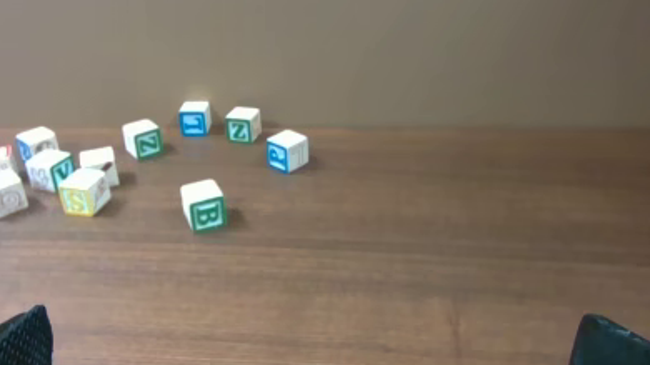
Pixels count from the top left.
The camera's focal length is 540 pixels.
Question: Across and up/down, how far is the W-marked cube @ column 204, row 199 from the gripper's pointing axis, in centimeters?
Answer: 8.9 centimeters to the left / 15.4 centimeters down

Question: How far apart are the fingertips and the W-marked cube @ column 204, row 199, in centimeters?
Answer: 35.6 centimeters

